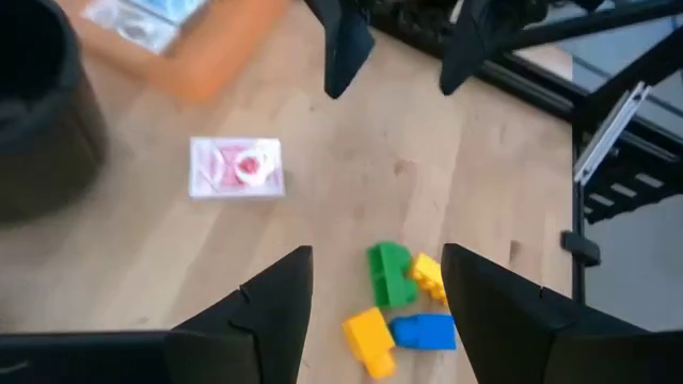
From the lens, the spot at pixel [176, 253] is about 32.3 cm away.
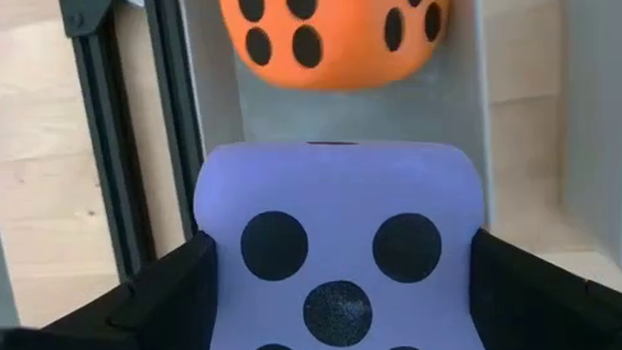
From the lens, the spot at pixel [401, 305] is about 9.6 cm away.
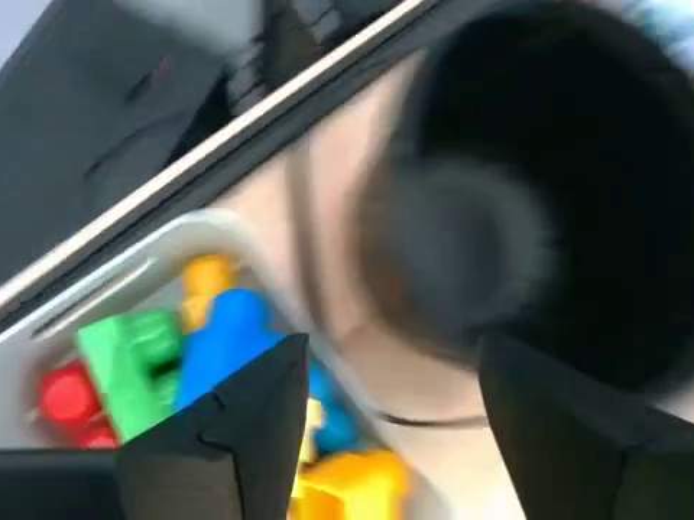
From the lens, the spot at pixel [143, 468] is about 3.9 cm away.
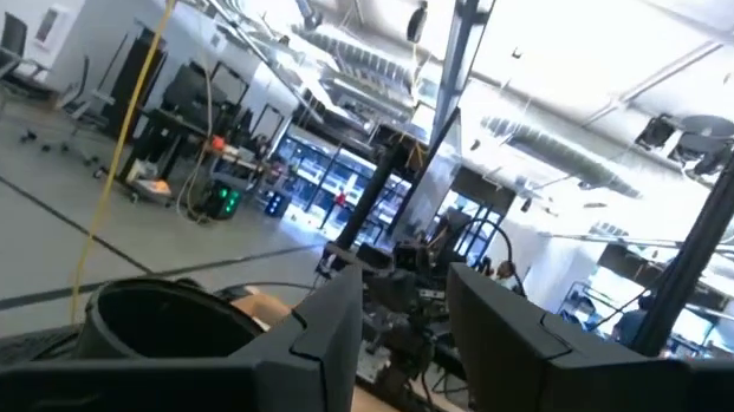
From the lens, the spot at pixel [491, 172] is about 497.1 cm away.
